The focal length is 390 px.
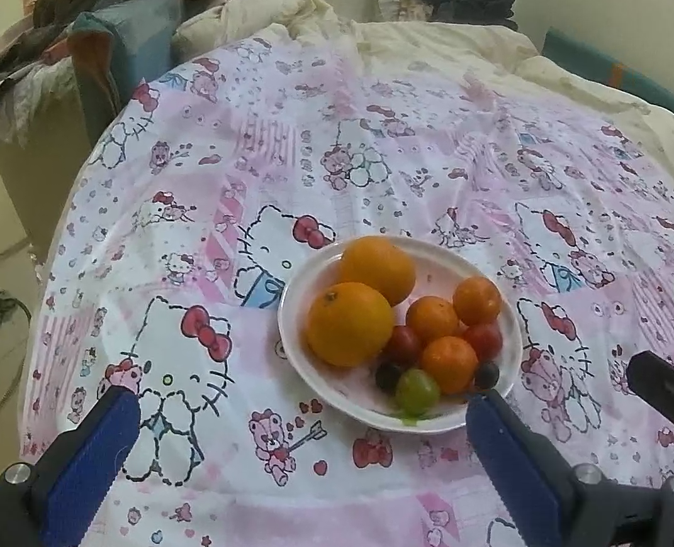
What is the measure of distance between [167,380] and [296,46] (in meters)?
0.730

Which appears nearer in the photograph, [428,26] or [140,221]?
[140,221]

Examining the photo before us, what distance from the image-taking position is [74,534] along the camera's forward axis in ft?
0.181

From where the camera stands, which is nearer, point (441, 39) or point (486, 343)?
point (486, 343)

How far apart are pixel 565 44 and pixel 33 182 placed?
1.797 m

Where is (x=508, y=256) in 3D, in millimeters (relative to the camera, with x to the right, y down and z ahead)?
(181, -19, 381)

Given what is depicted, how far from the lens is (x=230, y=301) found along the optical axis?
0.297 m

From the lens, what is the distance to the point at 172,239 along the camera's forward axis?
31.7 cm

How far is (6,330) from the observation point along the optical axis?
2.423 ft

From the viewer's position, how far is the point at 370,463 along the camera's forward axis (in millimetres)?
231

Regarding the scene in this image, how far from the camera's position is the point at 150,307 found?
0.873ft

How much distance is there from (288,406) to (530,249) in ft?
1.045

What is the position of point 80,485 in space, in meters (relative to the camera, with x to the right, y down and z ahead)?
(-0.056, 0.048, 0.063)

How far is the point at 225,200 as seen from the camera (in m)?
0.373

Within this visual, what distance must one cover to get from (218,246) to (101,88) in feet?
0.932

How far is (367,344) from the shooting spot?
0.261 m

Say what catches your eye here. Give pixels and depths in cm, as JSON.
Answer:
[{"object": "cream duvet", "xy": [426, 41], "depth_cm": 111.4}, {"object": "pink sheet", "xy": [426, 179], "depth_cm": 48.3}, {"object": "white plate", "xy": [300, 289], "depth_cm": 31.4}, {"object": "green grape", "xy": [418, 391], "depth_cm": 25.0}]

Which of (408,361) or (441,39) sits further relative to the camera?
(441,39)
